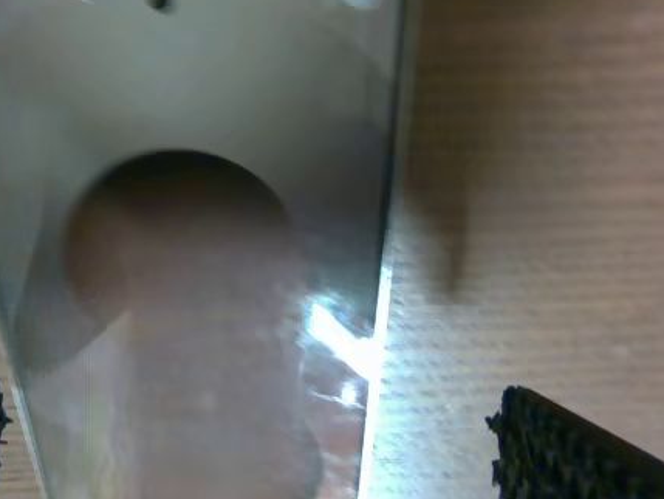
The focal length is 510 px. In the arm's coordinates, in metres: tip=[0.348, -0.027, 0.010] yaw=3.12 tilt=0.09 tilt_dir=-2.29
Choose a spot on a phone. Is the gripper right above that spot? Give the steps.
Phone: at (178, 236)
Spot straight below the gripper: (250, 351)
Error right in the picture ≈ -0.015 m
Error up in the picture ≈ 0.029 m
Picture right, in the arm's axes = (cos(yaw), sin(yaw)) = (cos(3.12), sin(3.12)) = (-1.000, 0.022)
Picture up, in the arm's axes = (-sin(yaw), cos(yaw)) = (-0.022, -1.000)
Move = error right * picture right + error up * picture up = -0.015 * (-1.000, 0.022) + 0.029 * (-0.022, -1.000) = (0.014, -0.029) m
New position = tip + move = (0.348, -0.027) + (0.014, -0.029) = (0.362, -0.056) m
Distance to move = sqrt(0.014^2 + (-0.029)^2) = 0.032 m
Lined up (within 0.02 m)? 0.032 >= 0.02, so no
